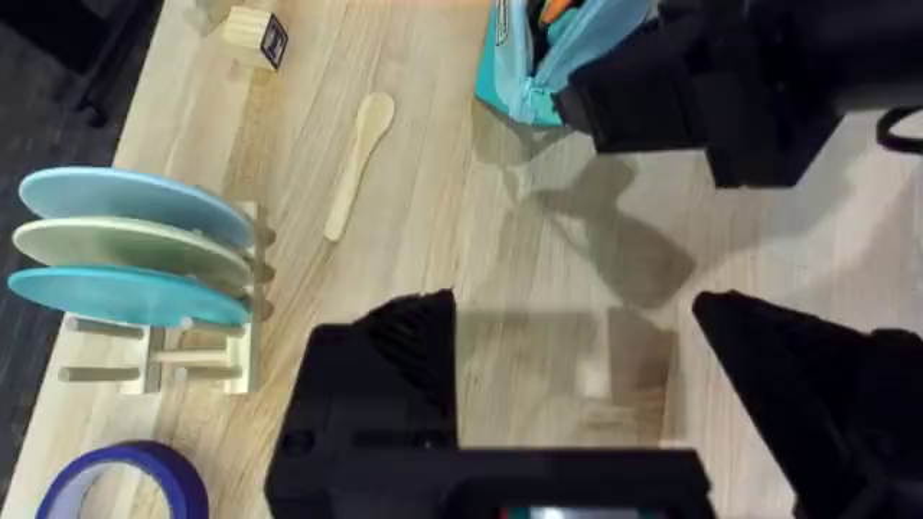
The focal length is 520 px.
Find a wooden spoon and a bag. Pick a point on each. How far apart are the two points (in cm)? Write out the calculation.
Wooden spoon: at (361, 152), depth ≈ 36.5 cm
Bag: at (527, 65), depth ≈ 30.5 cm
Offset across the image ≈ 11.4 cm
Depth offset = 36.5 - 30.5 = 6.0 cm
Total distance = √(offset across the image² + depth offset²) = √(11.4² + 6.0²) = 12.9 cm
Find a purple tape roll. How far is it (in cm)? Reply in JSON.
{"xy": [107, 483], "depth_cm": 34.1}
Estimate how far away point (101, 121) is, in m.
1.354
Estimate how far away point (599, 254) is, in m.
0.343
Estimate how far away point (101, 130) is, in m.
1.357
